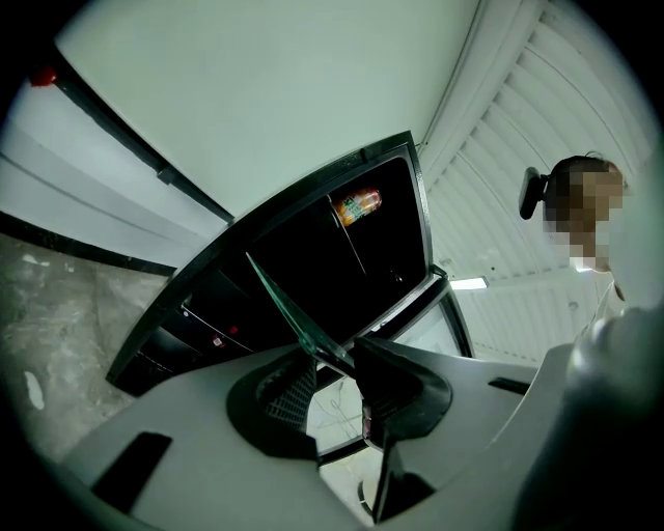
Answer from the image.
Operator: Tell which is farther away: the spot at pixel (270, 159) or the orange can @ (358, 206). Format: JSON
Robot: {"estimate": "spot at pixel (270, 159)"}
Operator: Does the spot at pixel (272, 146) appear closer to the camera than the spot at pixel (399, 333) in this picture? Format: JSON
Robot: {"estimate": false}
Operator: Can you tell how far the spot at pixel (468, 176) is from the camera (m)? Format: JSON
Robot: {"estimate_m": 1.438}
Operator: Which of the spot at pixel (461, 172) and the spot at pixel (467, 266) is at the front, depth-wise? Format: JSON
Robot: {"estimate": "spot at pixel (461, 172)"}
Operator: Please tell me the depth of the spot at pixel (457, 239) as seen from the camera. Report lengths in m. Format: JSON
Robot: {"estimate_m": 2.232}
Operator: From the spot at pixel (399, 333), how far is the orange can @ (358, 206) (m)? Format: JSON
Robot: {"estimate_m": 0.295}
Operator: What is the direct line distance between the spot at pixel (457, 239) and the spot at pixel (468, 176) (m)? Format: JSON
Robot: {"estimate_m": 1.115}
